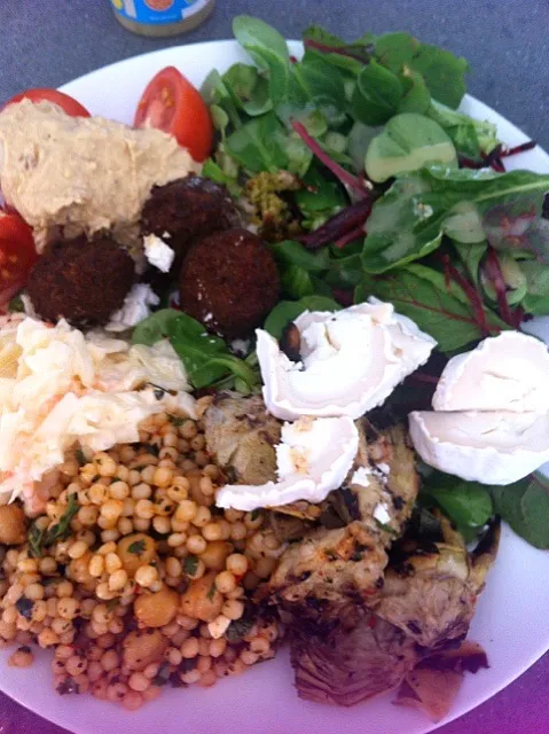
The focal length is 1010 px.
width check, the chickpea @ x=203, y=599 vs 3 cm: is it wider No
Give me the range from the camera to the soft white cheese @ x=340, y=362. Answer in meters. 0.344 m
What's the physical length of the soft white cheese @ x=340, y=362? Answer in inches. 2.3 in
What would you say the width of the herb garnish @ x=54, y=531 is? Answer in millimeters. 11 mm
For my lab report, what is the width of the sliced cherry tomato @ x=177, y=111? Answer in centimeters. 2.8 cm
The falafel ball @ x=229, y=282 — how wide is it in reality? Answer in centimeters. 3.9 cm
